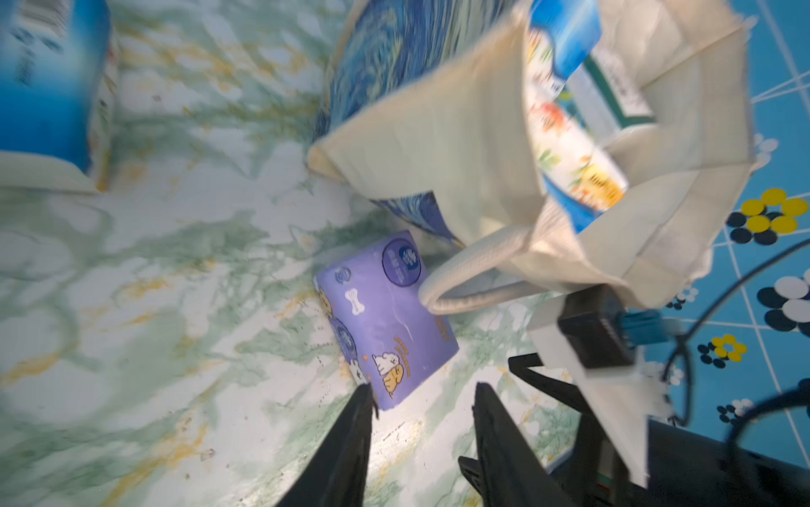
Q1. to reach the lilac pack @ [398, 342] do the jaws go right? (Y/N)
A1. N

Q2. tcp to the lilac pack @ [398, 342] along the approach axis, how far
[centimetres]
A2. 13.5 cm

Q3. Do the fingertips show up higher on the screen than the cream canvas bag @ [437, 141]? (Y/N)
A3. N

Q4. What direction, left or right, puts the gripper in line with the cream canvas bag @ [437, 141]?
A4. right

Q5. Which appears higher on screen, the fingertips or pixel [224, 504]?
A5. the fingertips

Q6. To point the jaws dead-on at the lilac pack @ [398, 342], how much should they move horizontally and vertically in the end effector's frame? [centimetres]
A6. 1.9 cm to the left, then 11.4 cm down

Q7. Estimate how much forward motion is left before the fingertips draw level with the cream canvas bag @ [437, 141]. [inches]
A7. 4.2 in

